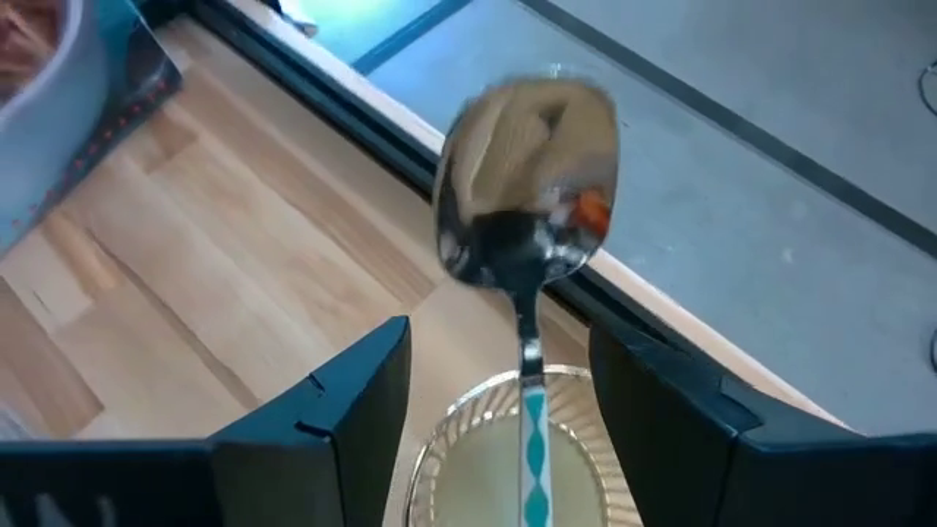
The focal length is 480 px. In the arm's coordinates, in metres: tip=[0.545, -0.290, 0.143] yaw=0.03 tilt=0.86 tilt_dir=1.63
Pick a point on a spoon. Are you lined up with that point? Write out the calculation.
Spoon: at (523, 233)
Spot straight below the gripper: (497, 441)
Error right in the image: about 0.006 m
Error up in the image: about 0.036 m
Image right, in the arm's axes = (cos(yaw), sin(yaw)) = (cos(0.03), sin(0.03)) = (1.000, 0.030)
Image up, in the arm's axes = (-sin(yaw), cos(yaw)) = (-0.030, 1.000)
Move = error right * image right + error up * image up = 0.006 * (1.000, 0.030) + 0.036 * (-0.030, 1.000) = (0.005, 0.036) m
Target = tip + move = (0.545, -0.290) + (0.005, 0.036) = (0.550, -0.254) m
Length of the move = sqrt(0.005^2 + 0.036^2) = 0.036 m
Lined up (within 0.02 m)? 0.036 >= 0.02, so no
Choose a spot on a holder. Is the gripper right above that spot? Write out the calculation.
Holder: at (483, 469)
Spot straight below the gripper: (497, 441)
Error right in the image: about -0.006 m
Error up in the image: about -0.013 m
Image right, in the arm's axes = (cos(yaw), sin(yaw)) = (cos(0.03), sin(0.03)) = (1.000, 0.030)
Image up, in the arm's axes = (-sin(yaw), cos(yaw)) = (-0.030, 1.000)
Move = error right * image right + error up * image up = -0.006 * (1.000, 0.030) + (-0.013) * (-0.030, 1.000) = (-0.006, -0.013) m
Target = tip + move = (0.545, -0.290) + (-0.006, -0.013) = (0.539, -0.303) m
Length of the move = sqrt((-0.006)^2 + (-0.013)^2) = 0.014 m
Lined up (within 0.02 m)? 0.014 < 0.02, so yes
